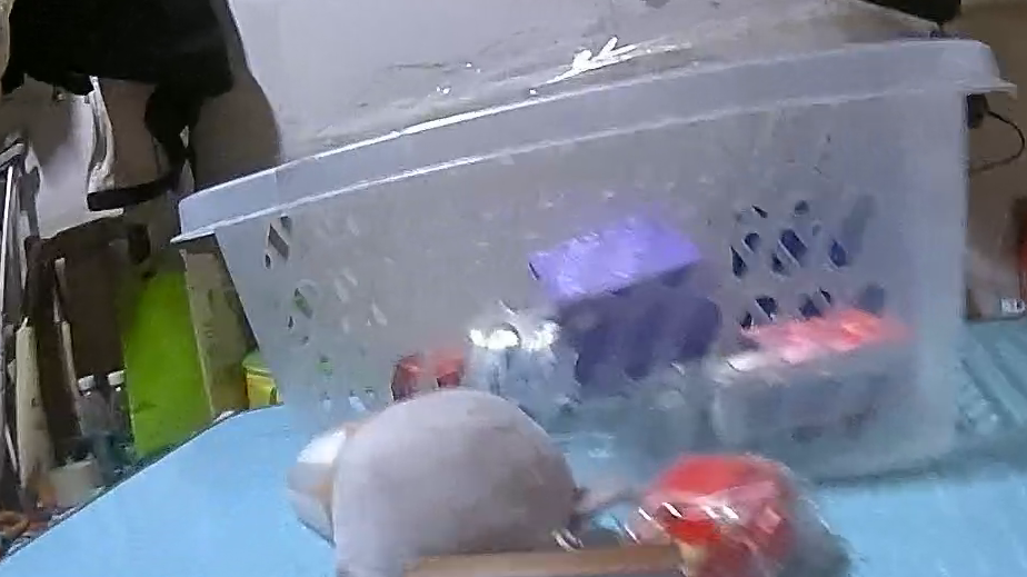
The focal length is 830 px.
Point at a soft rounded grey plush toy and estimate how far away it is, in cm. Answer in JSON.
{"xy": [449, 471], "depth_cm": 20.3}
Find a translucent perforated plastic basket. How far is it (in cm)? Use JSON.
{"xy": [814, 176], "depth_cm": 21.0}
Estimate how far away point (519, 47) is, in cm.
104.6
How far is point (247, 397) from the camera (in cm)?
124.1
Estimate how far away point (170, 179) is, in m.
1.197
